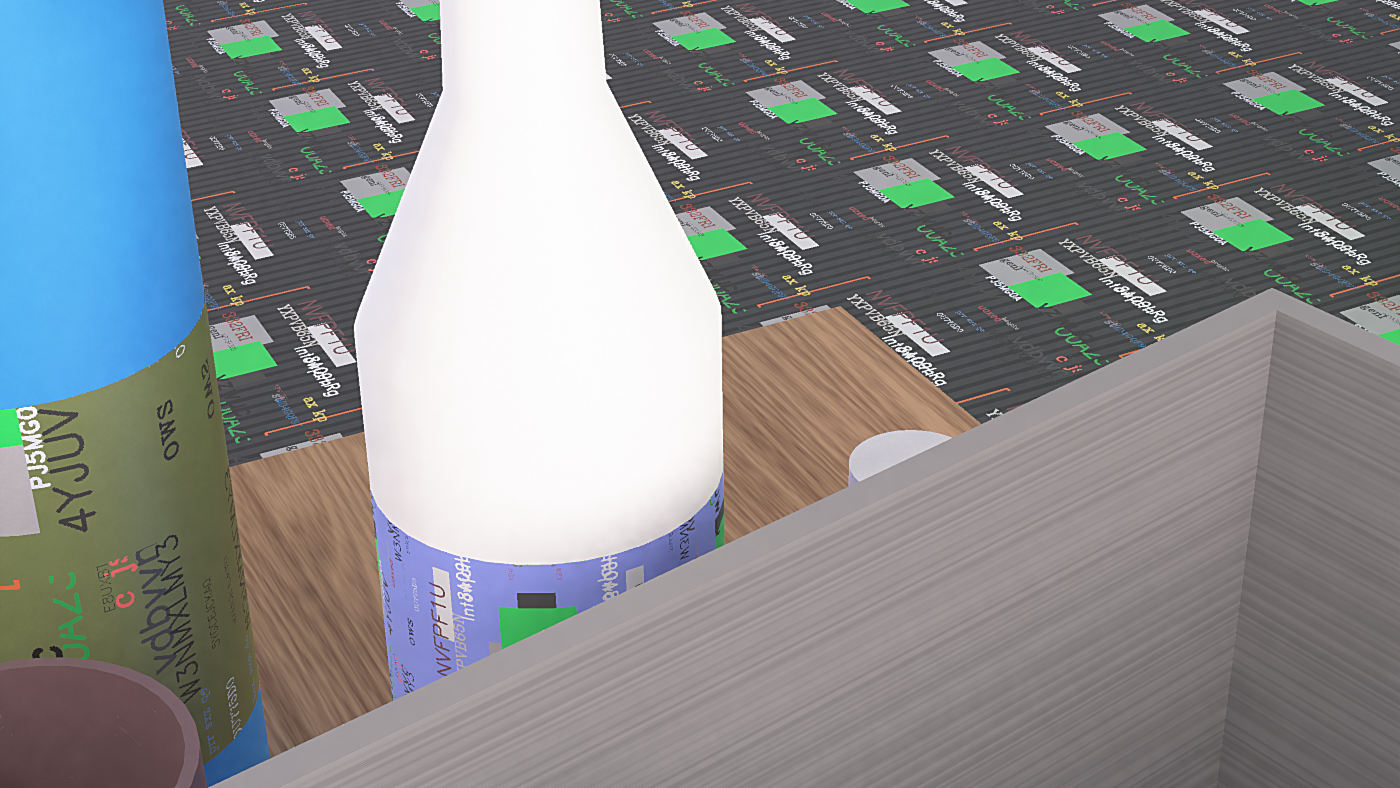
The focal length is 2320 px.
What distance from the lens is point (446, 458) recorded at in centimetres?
45.7

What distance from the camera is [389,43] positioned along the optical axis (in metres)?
2.764

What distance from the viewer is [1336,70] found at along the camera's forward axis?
2.647m

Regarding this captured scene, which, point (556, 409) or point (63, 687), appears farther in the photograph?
point (63, 687)

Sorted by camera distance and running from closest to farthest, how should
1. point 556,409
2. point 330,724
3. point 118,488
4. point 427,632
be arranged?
point 556,409 → point 427,632 → point 118,488 → point 330,724

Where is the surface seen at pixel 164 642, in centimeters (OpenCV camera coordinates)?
(-12.9, 6.0, 55.9)

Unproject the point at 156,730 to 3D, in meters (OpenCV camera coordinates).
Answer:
(-0.118, 0.073, 0.505)

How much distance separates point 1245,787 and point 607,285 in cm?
22.9

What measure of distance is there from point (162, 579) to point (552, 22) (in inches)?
7.60

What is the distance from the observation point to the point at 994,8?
283.0 cm

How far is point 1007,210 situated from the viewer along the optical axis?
2.350 meters

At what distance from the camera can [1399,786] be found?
0.529m

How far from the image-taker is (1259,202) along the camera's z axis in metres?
2.357

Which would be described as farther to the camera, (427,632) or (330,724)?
(330,724)

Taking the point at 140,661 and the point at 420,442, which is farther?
the point at 140,661

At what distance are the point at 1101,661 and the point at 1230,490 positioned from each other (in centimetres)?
4.9

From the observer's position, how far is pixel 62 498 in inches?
20.72

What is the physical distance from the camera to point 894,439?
1.785ft

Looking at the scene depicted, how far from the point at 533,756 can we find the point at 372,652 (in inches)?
11.22

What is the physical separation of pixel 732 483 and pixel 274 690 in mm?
173

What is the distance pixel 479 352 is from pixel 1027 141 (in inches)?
82.74

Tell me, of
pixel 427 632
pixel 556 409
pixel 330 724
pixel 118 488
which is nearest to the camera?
pixel 556 409

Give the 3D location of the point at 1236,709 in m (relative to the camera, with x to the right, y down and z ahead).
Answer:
(0.131, 0.077, 0.564)
